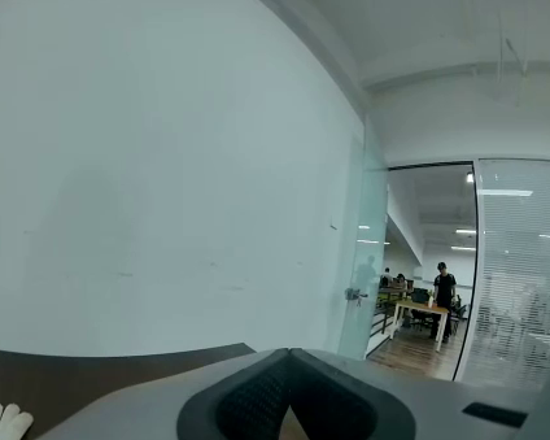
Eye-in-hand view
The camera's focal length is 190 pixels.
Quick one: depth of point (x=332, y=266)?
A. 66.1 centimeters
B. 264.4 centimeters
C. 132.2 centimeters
C

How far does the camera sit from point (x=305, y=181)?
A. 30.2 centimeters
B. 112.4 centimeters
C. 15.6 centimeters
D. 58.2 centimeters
B

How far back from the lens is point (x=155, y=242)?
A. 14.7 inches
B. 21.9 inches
B

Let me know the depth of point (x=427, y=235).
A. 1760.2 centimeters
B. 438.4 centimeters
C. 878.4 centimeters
B

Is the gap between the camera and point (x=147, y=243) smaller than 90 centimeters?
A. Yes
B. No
A

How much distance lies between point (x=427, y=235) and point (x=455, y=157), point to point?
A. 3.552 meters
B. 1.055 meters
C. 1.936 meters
A

